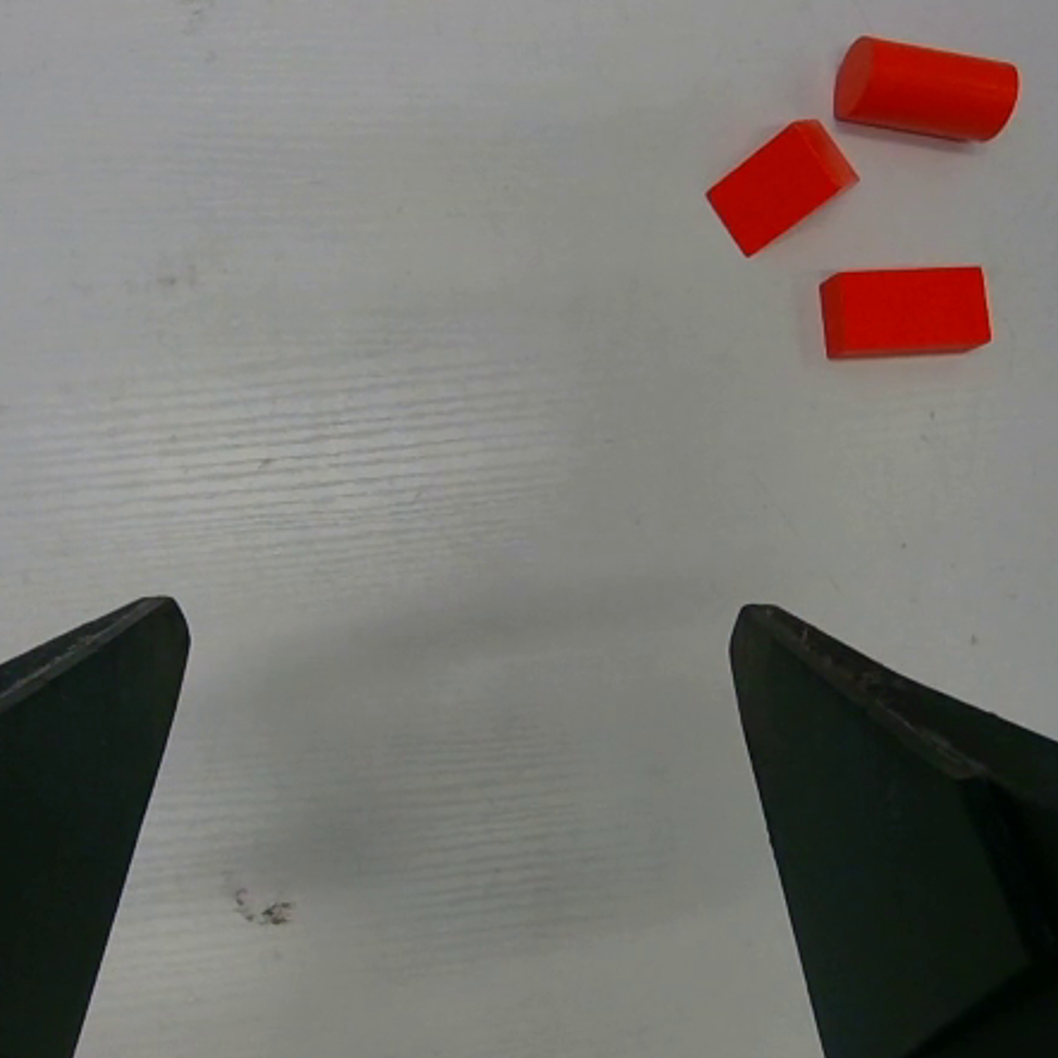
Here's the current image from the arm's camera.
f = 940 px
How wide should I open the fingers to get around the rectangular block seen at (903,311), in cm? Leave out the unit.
2.6
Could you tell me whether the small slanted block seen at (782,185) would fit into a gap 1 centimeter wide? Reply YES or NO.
NO
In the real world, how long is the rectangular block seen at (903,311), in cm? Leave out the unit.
5.3
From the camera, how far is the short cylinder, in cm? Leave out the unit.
28.4
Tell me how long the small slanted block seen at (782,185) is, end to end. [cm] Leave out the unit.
3.9
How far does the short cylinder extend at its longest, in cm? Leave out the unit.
5.5
